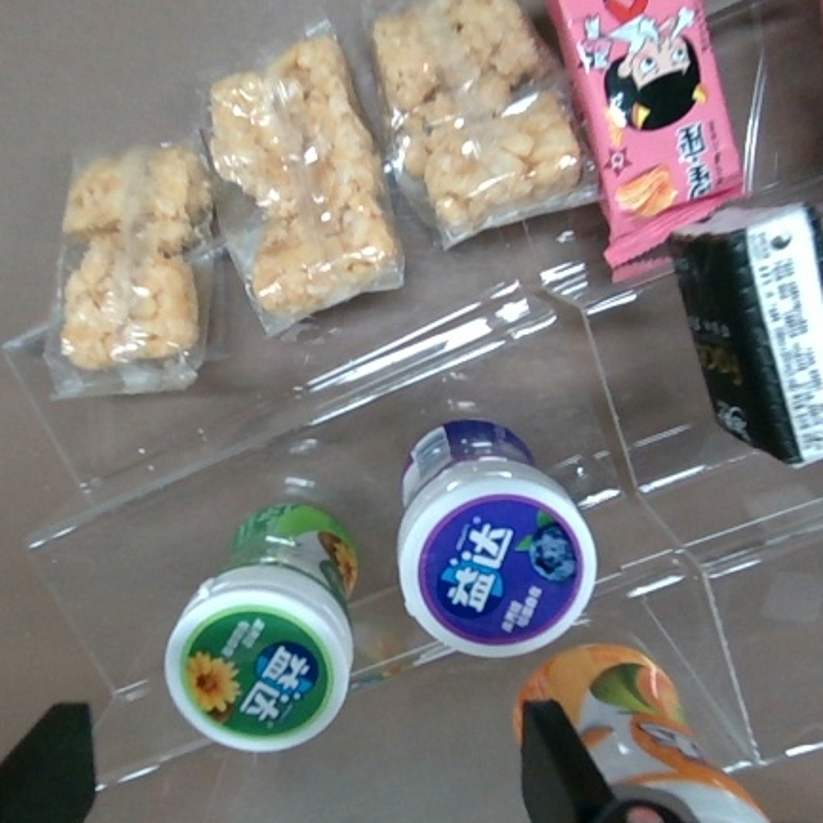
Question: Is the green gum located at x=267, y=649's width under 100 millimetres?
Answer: yep

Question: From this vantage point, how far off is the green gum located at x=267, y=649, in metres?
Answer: 0.213 metres

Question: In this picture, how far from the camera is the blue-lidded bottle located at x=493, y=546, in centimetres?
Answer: 19.9 centimetres

